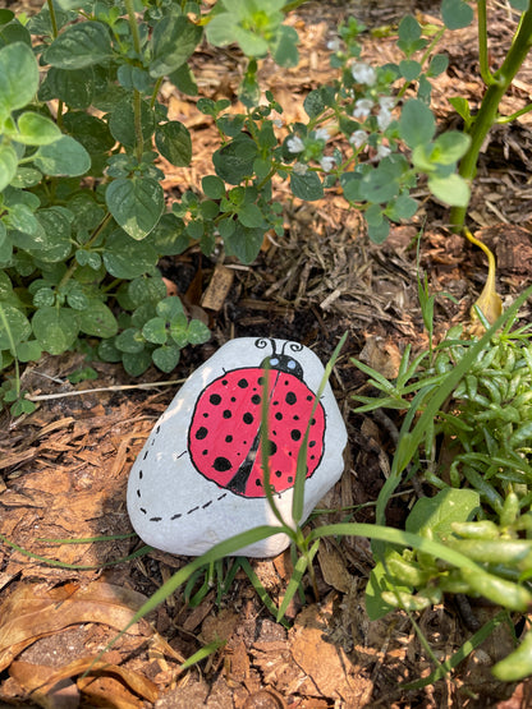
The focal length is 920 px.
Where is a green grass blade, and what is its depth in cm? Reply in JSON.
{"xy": [305, 445], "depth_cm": 31.7}
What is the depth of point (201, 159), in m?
0.472
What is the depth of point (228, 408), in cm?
36.8
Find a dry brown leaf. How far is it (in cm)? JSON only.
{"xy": [74, 668], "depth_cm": 33.7}
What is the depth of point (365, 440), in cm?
39.2
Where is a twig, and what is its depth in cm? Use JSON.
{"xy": [101, 388], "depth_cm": 40.6}
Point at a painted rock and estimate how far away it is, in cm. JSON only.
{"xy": [228, 450], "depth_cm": 36.1}
